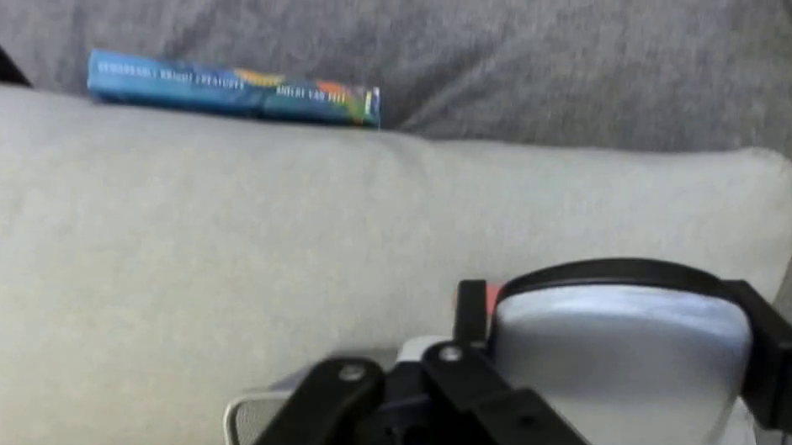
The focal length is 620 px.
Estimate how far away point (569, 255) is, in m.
0.43
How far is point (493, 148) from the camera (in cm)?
48.1
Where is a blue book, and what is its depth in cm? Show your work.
Location: (232, 90)
Edges: (88, 74), (380, 114)
Size in pixels = sqrt((380 - 88)^2 + (114 - 74)^2) = 295 px
Real size ≈ 25.8 cm
Depth = focal length * real size / size in pixels = 620 * 25.8 / 295 = 54.2 cm
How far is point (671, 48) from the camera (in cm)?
65.8
